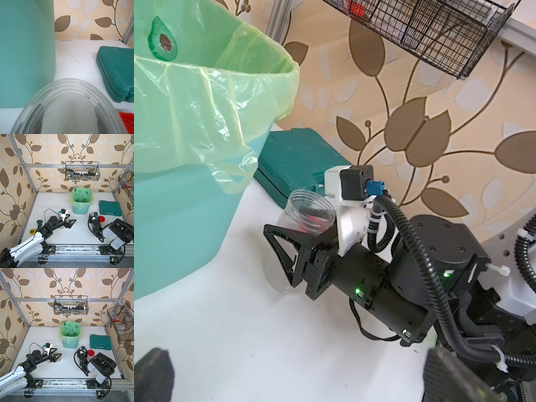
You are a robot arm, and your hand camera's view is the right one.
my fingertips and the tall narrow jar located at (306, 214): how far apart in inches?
10.6
